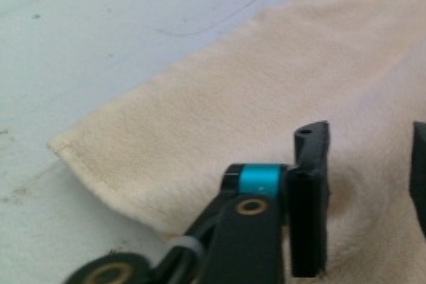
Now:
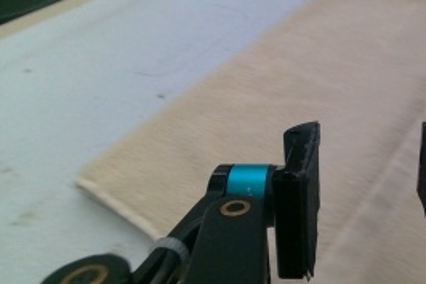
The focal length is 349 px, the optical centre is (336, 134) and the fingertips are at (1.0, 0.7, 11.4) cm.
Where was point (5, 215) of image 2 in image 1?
out of view
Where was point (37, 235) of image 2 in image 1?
[30, 217]
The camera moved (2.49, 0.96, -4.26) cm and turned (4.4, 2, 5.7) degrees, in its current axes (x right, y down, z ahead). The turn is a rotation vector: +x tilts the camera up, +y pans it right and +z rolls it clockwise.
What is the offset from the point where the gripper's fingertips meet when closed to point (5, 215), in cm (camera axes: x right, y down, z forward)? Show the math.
Match in image 1: out of view, so can't triangulate
Depth by eye: about 21.8 cm
Right of the camera: about -20.9 cm
Down from the camera: about 5.1 cm
From the fingertips = (right, down, depth) - fingertips = (-20.9, 5.1, 21.8) - (1.0, 0.7, 11.4) = (-21.9, 4.4, 10.4) cm
Between the fingers? no
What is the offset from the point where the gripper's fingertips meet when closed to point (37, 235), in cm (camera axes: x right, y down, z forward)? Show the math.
Match in image 1: (30, 217)
Lens distortion: small
With the camera's turn undone = (30, 217) rotated by (-4.4, -2, -5.7) degrees = (11, 282)
Shift in y = 282 - 235 = 47 px
Pixels from centre = 282 - 134 = 148 px
Depth = (focal length * move down - pixels from centre * move ahead) / shift = (349 * 0.96 - 148 * (-4.26)) / 47 = (335.04 - (-630.48)) / 47 = 965.52 / 47 = 20.5 cm
Right of the camera: about -17.8 cm
Down from the camera: about 5.9 cm
From the fingertips = (right, down, depth) - fingertips = (-17.8, 5.9, 20.5) - (1.0, 0.7, 11.4) = (-18.8, 5.2, 9.1) cm
Between the fingers? no
